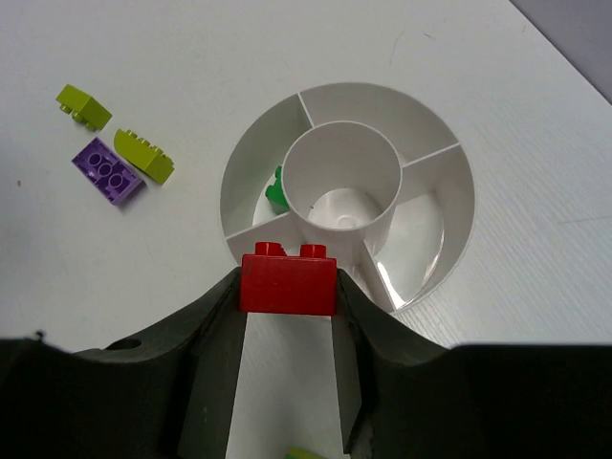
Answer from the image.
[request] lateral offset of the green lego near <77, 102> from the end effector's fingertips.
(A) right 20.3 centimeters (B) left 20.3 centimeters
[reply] (B) left 20.3 centimeters
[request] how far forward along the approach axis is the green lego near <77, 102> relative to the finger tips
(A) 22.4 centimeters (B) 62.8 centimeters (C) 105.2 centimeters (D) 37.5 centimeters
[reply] (A) 22.4 centimeters
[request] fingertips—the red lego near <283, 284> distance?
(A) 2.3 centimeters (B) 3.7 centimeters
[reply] (A) 2.3 centimeters
